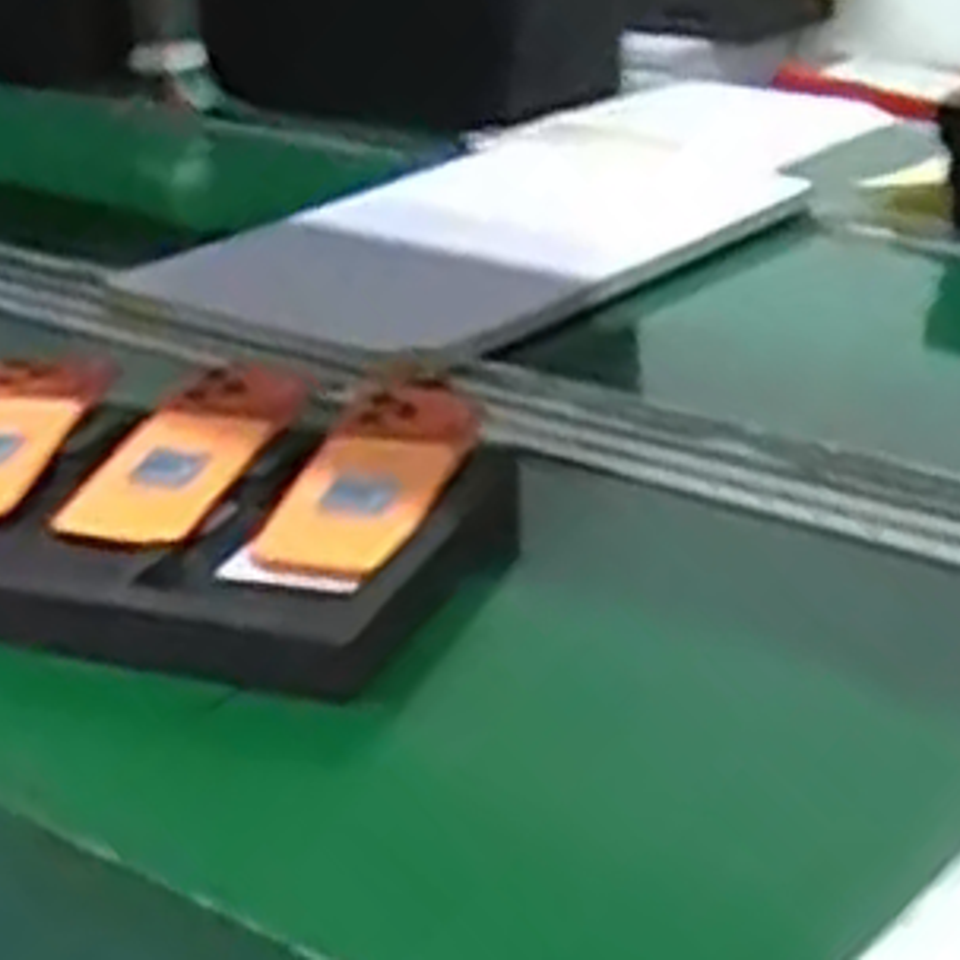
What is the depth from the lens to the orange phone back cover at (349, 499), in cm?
99.7
